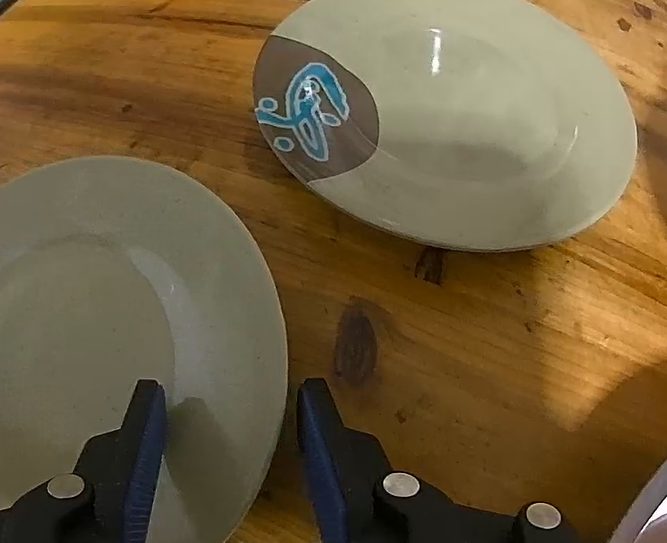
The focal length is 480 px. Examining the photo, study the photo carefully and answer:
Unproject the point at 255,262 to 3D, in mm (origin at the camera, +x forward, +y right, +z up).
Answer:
(124, -20, 2)

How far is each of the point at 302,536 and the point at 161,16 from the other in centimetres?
25.4

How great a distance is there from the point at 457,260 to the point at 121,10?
0.24 m

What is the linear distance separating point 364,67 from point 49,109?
0.16 meters

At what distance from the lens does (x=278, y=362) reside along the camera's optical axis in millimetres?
115

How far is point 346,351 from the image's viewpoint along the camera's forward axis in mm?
143

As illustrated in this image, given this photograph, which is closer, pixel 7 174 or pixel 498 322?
pixel 498 322

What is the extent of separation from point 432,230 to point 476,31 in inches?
4.41

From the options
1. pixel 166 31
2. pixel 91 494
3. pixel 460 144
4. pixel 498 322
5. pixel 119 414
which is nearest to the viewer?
pixel 91 494

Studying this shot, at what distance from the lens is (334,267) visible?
15.6cm

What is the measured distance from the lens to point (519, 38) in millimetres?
184

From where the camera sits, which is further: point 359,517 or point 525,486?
point 525,486

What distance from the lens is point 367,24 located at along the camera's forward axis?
19.1 centimetres

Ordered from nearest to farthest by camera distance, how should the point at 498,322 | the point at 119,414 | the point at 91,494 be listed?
the point at 91,494, the point at 119,414, the point at 498,322

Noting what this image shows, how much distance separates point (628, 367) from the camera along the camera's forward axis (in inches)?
5.35

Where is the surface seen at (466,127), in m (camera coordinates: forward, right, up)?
(0.169, 0.051, 0.052)

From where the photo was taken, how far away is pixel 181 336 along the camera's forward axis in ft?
0.41

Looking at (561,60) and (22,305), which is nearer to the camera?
(22,305)

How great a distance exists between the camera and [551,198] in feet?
0.48

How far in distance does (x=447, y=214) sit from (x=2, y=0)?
0.44 m

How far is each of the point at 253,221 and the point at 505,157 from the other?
93 millimetres

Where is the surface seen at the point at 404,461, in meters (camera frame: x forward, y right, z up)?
(0.128, 0.022, -0.053)

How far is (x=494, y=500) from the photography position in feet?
0.40
